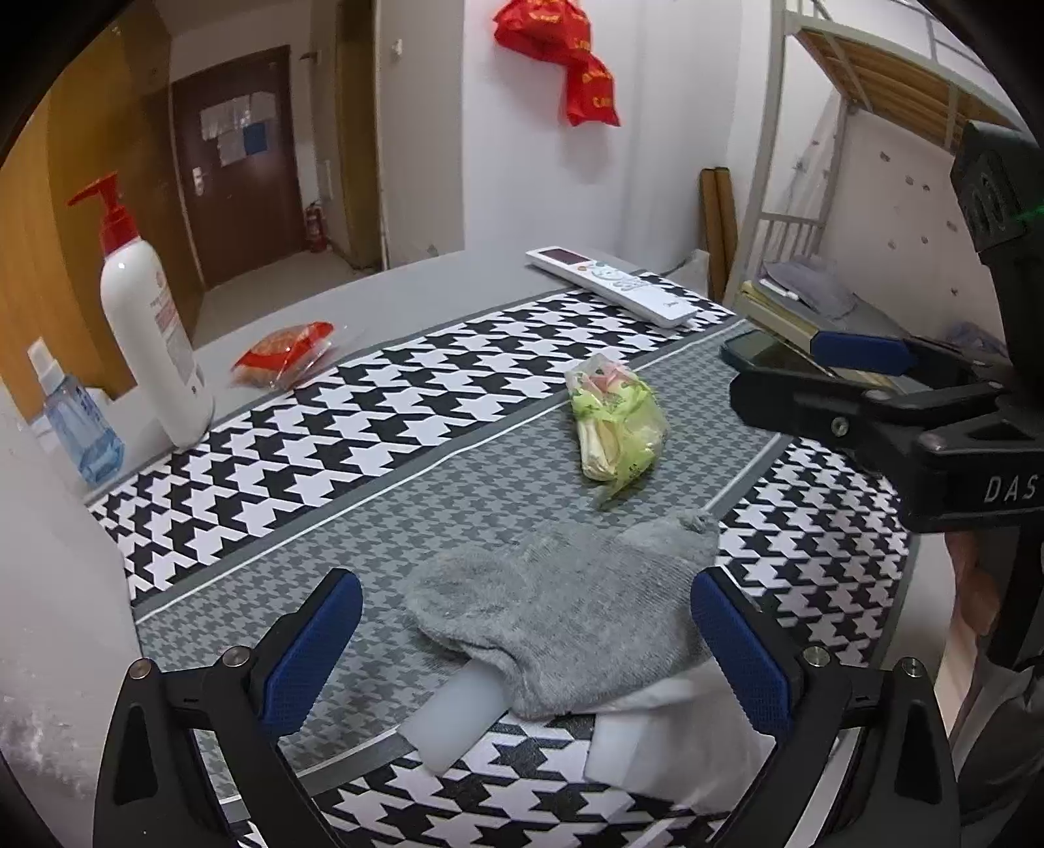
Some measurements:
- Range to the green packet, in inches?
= 7.4
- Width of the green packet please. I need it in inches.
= 1.8
